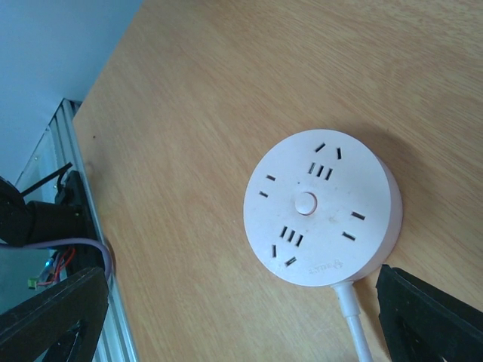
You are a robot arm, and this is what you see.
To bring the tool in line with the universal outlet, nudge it right.
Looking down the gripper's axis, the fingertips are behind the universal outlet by 8 cm.
